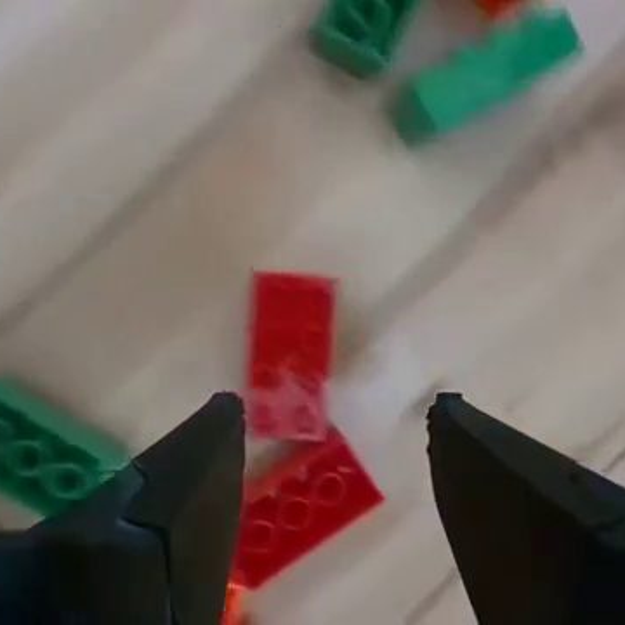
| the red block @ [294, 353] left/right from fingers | left 0.7 centimetres |
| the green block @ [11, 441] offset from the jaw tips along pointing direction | 7.9 centimetres |
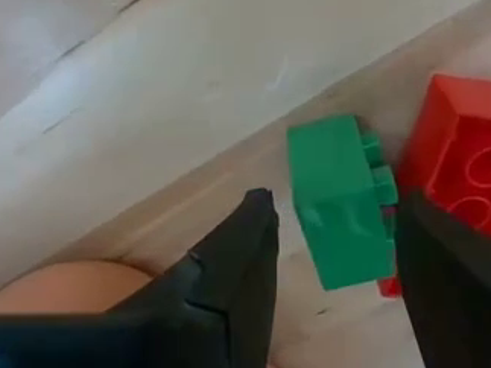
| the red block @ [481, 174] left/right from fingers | right 3.7 centimetres |
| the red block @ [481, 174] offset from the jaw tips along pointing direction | 1.4 centimetres |
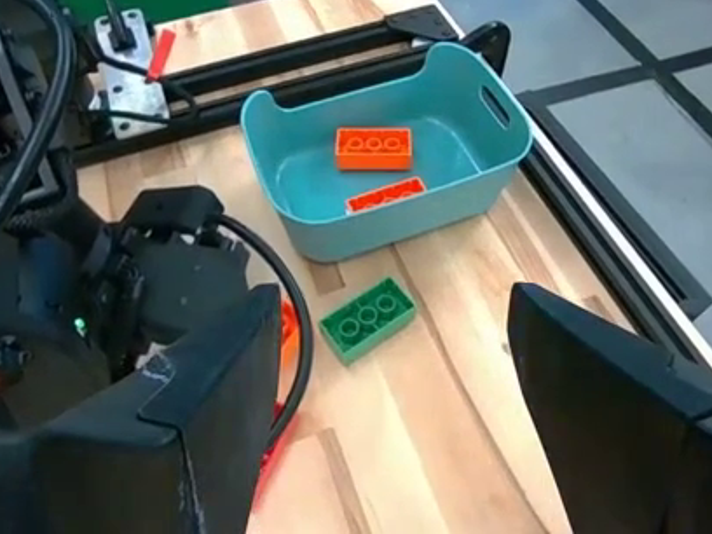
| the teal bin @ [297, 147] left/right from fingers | left 6.3 centimetres |
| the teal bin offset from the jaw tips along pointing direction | 40.1 centimetres |
